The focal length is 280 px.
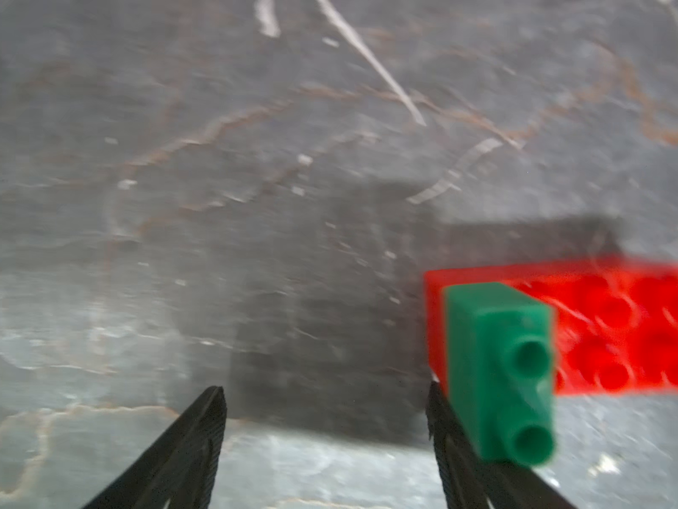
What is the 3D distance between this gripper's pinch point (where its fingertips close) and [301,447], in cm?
2.4

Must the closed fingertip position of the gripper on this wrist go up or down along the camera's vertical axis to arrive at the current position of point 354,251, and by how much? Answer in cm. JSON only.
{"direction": "up", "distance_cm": 4.9}

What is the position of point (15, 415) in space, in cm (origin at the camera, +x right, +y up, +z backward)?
(-12.7, -5.9, -10.7)

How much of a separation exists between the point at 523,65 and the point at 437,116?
0.096 ft

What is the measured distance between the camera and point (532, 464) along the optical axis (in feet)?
0.189

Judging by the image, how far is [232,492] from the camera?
10.9cm

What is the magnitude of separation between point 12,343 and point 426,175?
164 mm

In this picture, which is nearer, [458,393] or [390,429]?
[458,393]

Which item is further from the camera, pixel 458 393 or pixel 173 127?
pixel 173 127

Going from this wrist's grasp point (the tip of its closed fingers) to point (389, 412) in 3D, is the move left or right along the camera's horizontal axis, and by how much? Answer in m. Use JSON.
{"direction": "right", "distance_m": 0.022}

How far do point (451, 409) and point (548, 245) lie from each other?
59 mm

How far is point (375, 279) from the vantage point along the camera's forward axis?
0.323 ft

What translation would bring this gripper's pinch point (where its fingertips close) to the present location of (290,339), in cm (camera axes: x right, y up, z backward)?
(-1.3, 1.9, -0.5)

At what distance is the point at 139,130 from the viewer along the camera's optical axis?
9.3cm

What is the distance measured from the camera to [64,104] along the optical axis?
92 mm

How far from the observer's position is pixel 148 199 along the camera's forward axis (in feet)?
0.315

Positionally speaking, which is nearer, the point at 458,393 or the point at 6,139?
the point at 458,393

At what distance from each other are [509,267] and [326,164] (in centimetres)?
6.8

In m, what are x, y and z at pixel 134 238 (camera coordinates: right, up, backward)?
(-0.073, 0.006, -0.098)

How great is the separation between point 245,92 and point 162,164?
37mm

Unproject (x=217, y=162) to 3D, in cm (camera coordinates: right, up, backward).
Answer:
(-4.1, 3.0, -9.4)

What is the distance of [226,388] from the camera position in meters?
0.104

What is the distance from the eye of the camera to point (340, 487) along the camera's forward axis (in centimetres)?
10.8

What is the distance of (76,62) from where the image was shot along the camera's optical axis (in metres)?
0.090
